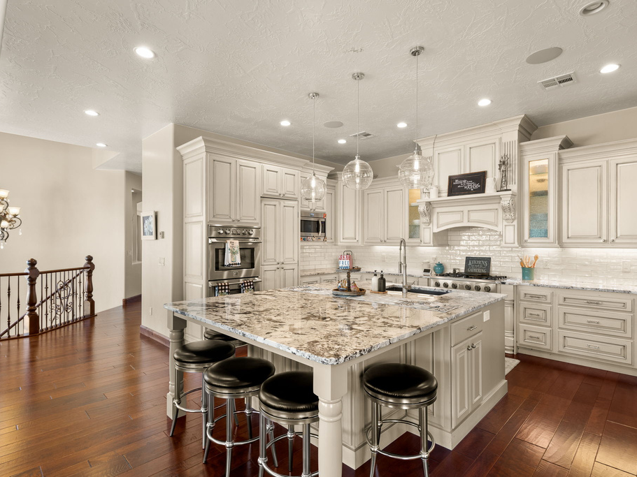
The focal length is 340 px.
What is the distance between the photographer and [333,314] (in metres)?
2.31

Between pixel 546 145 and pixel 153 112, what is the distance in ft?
16.2

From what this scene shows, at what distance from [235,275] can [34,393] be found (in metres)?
2.29

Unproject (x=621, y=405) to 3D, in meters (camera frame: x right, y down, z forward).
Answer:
(2.67, 1.47, 2.94)

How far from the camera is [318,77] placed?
3.29 metres

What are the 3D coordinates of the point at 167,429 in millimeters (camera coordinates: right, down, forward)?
(-1153, 1461, 2628)

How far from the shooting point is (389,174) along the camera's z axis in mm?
6555

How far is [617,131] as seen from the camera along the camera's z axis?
4.12 metres

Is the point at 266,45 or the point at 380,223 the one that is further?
the point at 380,223

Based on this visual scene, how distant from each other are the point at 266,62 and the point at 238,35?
43 cm

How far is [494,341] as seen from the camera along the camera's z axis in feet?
9.53

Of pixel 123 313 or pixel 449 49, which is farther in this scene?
pixel 123 313

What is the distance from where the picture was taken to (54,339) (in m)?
5.07

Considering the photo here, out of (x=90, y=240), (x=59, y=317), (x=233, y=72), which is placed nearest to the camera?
(x=233, y=72)

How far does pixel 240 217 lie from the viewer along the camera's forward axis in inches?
187

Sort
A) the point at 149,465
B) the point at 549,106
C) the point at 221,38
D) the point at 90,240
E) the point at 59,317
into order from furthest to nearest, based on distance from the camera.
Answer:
the point at 90,240, the point at 59,317, the point at 549,106, the point at 221,38, the point at 149,465

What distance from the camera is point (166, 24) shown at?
2.53m

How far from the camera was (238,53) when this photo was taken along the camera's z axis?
115 inches

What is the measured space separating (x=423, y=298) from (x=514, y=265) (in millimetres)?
2799

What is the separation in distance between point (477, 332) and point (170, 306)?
92.7 inches

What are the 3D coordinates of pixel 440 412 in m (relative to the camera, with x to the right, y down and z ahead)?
(0.86, 1.23, 2.38)

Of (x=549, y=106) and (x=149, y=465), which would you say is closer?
(x=149, y=465)

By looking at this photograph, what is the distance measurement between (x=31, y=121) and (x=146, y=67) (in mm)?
2504
